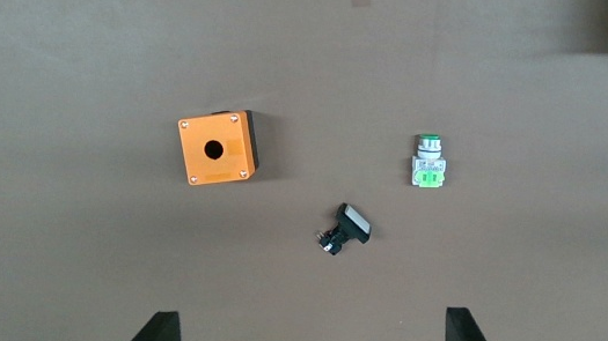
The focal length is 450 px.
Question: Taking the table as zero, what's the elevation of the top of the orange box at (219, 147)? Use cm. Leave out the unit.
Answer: 6.3

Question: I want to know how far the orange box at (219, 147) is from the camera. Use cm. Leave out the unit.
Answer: 51.9

